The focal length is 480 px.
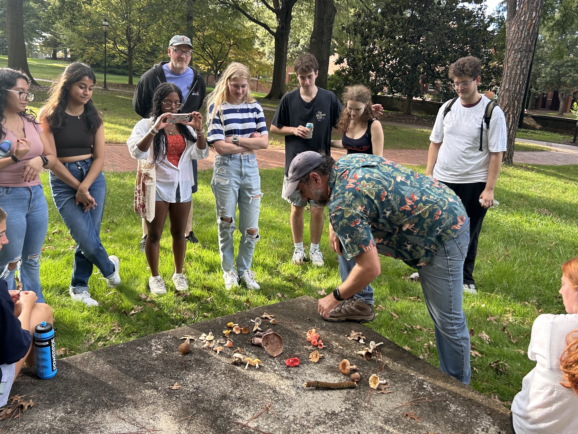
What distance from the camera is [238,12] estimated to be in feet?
86.0

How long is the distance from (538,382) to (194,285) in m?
3.47

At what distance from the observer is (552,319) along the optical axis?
2.26 m

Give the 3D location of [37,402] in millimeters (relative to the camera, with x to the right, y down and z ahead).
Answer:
(-1374, 1017, 2644)

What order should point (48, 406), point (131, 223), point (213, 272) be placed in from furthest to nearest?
point (131, 223) → point (213, 272) → point (48, 406)

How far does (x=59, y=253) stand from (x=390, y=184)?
446 centimetres

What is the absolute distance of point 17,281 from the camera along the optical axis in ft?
14.6

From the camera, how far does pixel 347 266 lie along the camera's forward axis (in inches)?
152

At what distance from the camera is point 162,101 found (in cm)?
412

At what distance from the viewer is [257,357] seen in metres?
3.22

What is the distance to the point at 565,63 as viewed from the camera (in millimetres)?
44873

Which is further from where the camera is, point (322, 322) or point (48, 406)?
point (322, 322)

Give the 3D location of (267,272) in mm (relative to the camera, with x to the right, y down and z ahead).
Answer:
(-244, 627, 5405)

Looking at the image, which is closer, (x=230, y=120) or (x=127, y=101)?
(x=230, y=120)

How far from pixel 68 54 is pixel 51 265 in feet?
229

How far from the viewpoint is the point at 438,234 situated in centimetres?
281

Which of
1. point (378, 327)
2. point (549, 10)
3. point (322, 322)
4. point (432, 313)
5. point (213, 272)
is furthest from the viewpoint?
point (549, 10)

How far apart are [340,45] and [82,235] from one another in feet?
98.6

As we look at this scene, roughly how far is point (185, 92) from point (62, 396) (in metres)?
3.34

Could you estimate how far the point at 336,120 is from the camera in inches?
214

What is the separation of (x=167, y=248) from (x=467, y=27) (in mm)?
23519

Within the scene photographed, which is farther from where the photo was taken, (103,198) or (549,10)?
(549,10)

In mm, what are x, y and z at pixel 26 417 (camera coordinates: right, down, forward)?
(-1372, 1048, 2529)
